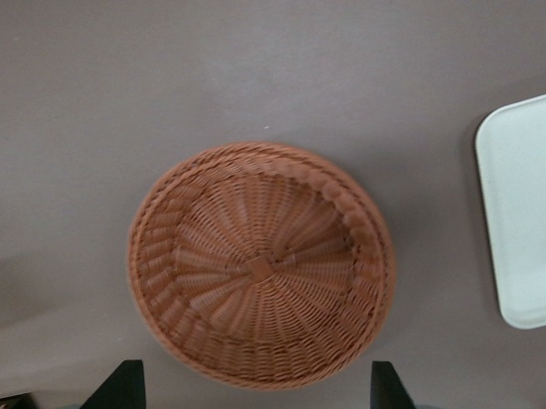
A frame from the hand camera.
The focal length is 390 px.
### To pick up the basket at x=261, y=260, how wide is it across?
28.7 cm

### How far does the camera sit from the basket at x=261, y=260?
45.4 cm

